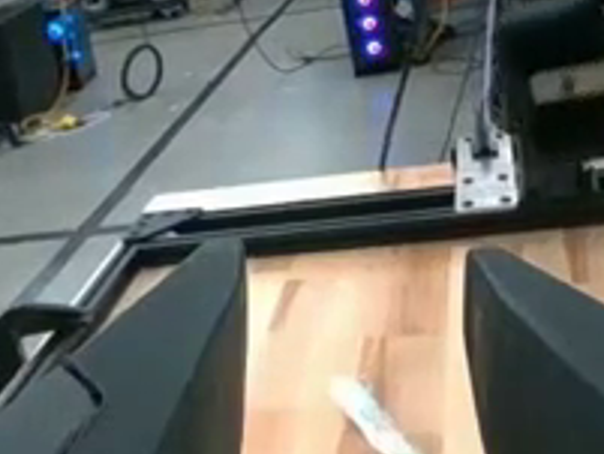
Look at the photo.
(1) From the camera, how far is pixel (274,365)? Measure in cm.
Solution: 54.2 centimetres
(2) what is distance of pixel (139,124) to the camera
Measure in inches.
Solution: 134.8 inches
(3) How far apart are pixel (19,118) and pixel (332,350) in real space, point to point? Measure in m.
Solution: 3.321 metres
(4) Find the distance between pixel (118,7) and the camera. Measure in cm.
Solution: 461.0 centimetres
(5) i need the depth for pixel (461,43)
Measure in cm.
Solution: 370.2 centimetres
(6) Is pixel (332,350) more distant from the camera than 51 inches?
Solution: No
